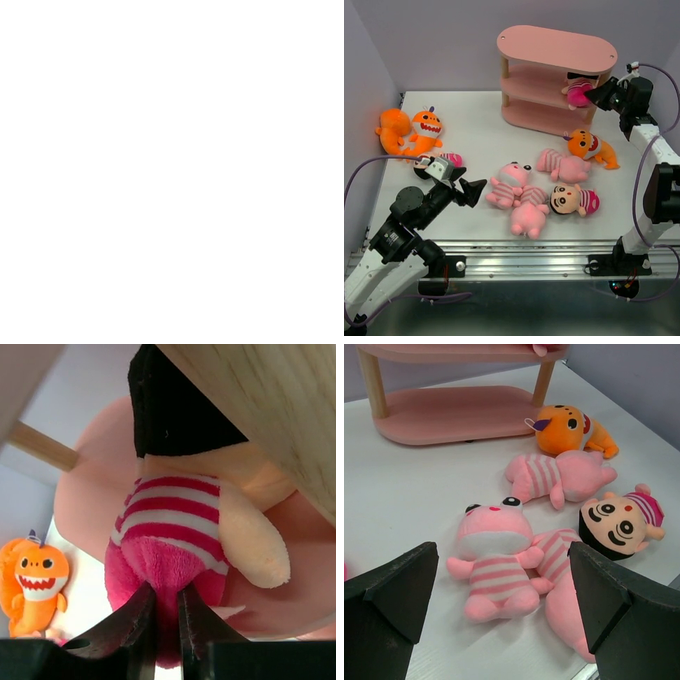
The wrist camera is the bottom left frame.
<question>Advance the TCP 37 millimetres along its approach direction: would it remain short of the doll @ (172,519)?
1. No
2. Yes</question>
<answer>1.</answer>
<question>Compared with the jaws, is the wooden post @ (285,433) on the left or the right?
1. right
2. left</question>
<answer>1.</answer>
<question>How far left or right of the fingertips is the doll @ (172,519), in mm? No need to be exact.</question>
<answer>Right 2 millimetres</answer>
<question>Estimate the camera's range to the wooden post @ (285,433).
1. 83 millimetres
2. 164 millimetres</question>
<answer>1.</answer>
